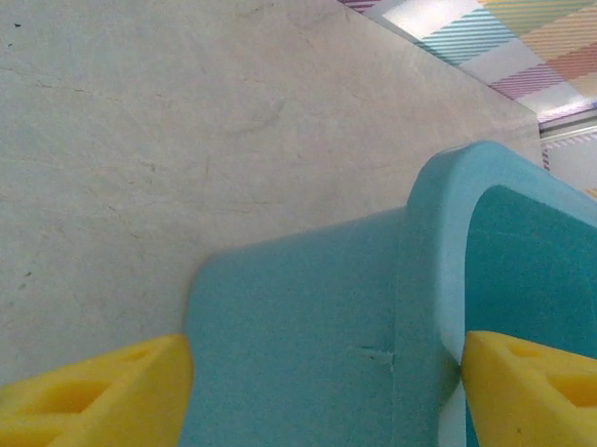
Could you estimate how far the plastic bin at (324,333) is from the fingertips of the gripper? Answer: 42 mm
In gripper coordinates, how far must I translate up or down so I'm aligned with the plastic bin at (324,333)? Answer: down by 26 mm
